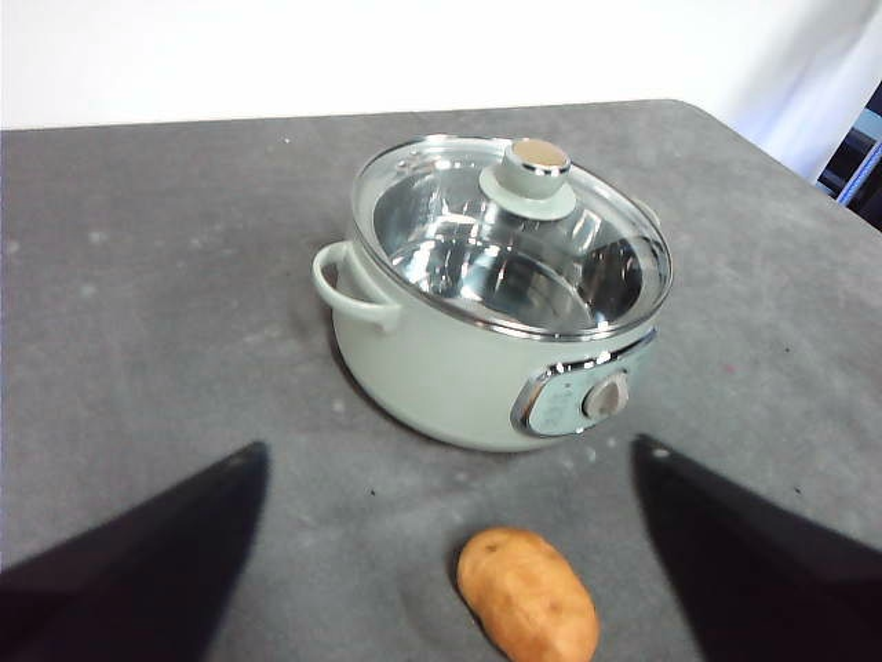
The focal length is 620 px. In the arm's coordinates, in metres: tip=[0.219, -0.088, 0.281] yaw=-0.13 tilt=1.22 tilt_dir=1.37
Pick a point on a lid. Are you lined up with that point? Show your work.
Lid: pixel (598, 265)
Spot straight below the gripper: below the image
Gap right in the image ≈ 0.161 m
Gap up in the image ≈ 0.356 m
Image right, in the arm's axes = (cos(yaw), sin(yaw)) = (cos(-0.13), sin(-0.13)) = (0.992, -0.130)
Image up, in the arm's axes = (-sin(yaw), cos(yaw)) = (0.130, 0.992)
Move = gap right * image right + gap up * image up = 0.161 * (0.992, -0.130) + 0.356 * (0.130, 0.992) = (0.206, 0.332) m
Target = tip + move = (0.219, -0.088) + (0.206, 0.332) = (0.425, 0.244) m
Distance to move = sqrt(0.206^2 + 0.332^2) = 0.391 m
Lined up (within 0.02 m)? 0.391 >= 0.02, so no
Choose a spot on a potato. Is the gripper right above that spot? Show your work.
Potato: pixel (531, 603)
Spot straight below the gripper: below the image
Gap right in the image ≈ 0.087 m
Gap up in the image ≈ 0.081 m
Image right, in the arm's axes = (cos(yaw), sin(yaw)) = (cos(-0.13), sin(-0.13)) = (0.992, -0.130)
Image up, in the arm's axes = (-sin(yaw), cos(yaw)) = (0.130, 0.992)
Move = gap right * image right + gap up * image up = 0.087 * (0.992, -0.130) + 0.081 * (0.130, 0.992) = (0.097, 0.069) m
Target = tip + move = (0.219, -0.088) + (0.097, 0.069) = (0.316, -0.019) m
Distance to move = sqrt(0.097^2 + 0.069^2) = 0.119 m
Lined up (within 0.02 m)? 0.119 >= 0.02, so no
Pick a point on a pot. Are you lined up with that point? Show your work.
Pot: pixel (498, 295)
Spot straight below the gripper: below the image
Gap right in the image ≈ 0.088 m
Gap up in the image ≈ 0.369 m
Image right, in the arm's axes = (cos(yaw), sin(yaw)) = (cos(-0.13), sin(-0.13)) = (0.992, -0.130)
Image up, in the arm's axes = (-sin(yaw), cos(yaw)) = (0.130, 0.992)
Move = gap right * image right + gap up * image up = 0.088 * (0.992, -0.130) + 0.369 * (0.130, 0.992) = (0.135, 0.355) m
Target = tip + move = (0.219, -0.088) + (0.135, 0.355) = (0.354, 0.267) m
Distance to move = sqrt(0.135^2 + 0.355^2) = 0.380 m
Lined up (within 0.02 m)? 0.380 >= 0.02, so no
